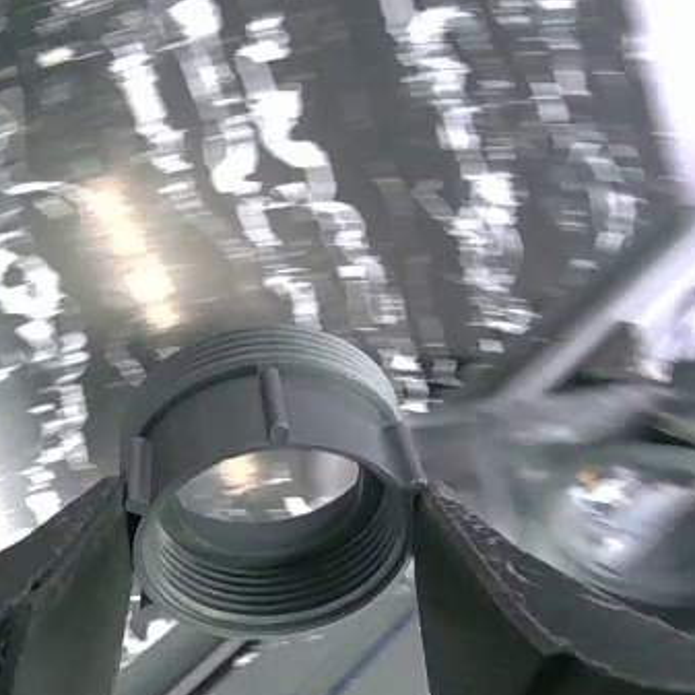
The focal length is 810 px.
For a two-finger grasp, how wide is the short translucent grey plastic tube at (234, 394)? 2.0 inches.
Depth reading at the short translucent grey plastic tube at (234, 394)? 5.4 inches.
